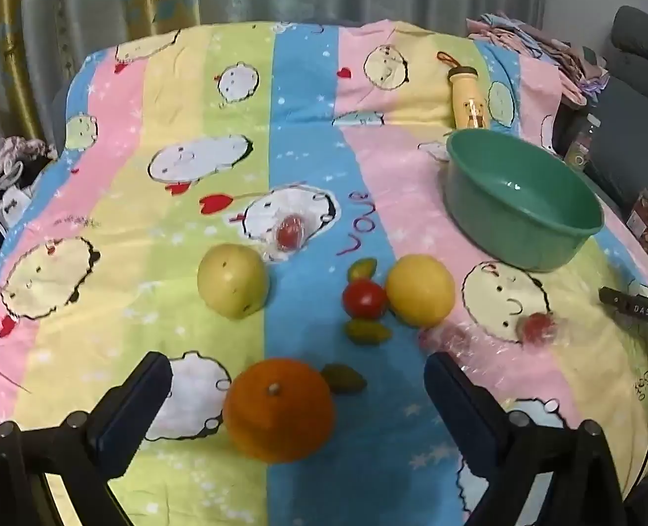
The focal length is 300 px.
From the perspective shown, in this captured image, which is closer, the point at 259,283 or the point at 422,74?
the point at 259,283

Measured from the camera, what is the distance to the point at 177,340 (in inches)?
8.34

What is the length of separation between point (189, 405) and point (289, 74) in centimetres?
53.0

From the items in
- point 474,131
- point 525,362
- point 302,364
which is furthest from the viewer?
point 474,131

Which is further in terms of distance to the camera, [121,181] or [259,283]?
[121,181]

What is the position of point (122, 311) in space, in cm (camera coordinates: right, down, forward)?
(-17.8, 4.3, 22.3)

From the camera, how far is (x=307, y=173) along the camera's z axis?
0.381 m

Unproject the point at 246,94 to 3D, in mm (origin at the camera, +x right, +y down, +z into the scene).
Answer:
(-136, -309, 477)

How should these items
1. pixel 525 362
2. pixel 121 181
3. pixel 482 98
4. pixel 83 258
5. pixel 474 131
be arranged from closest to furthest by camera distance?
pixel 525 362 < pixel 83 258 < pixel 474 131 < pixel 121 181 < pixel 482 98

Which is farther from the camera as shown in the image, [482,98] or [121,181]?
[482,98]

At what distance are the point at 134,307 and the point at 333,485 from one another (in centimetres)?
21.4

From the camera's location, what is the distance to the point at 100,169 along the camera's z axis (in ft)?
1.295

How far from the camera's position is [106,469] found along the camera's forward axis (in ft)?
0.159

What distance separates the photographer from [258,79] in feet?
1.530

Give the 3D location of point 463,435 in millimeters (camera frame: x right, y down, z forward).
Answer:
(44, 52, 75)

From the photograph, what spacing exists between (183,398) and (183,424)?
2.0 centimetres

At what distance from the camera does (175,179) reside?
1.213 ft

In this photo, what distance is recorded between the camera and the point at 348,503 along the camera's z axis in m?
0.135

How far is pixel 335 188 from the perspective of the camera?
0.357m

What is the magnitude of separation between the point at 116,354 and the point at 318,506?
7.47 inches

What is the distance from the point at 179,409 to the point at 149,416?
113 mm

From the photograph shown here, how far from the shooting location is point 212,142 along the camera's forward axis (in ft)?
1.478

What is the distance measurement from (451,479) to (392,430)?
0.180 ft
